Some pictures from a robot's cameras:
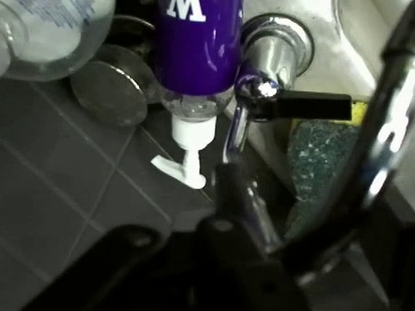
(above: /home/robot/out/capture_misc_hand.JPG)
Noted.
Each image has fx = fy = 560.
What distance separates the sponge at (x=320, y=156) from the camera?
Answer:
0.349 metres
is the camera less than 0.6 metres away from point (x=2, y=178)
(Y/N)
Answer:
Y
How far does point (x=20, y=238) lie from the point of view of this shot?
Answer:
0.297 metres
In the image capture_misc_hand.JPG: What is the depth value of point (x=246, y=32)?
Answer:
0.333 metres
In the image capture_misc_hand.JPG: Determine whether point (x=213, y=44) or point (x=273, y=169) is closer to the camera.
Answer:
point (x=213, y=44)
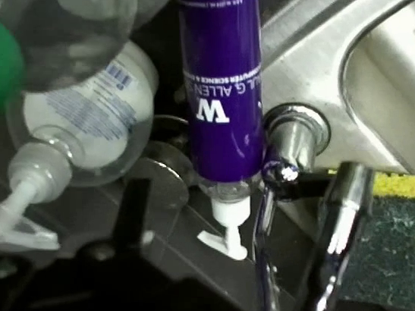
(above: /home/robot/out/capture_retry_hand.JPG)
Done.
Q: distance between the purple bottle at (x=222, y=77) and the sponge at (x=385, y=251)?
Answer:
0.179 metres
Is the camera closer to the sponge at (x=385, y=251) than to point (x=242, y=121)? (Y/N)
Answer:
N
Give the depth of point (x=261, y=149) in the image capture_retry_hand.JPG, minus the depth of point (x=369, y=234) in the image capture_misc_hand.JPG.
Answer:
0.198 metres
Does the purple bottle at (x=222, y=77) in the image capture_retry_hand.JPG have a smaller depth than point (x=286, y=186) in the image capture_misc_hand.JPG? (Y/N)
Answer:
Y
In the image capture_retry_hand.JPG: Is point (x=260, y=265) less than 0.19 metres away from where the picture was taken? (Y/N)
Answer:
N
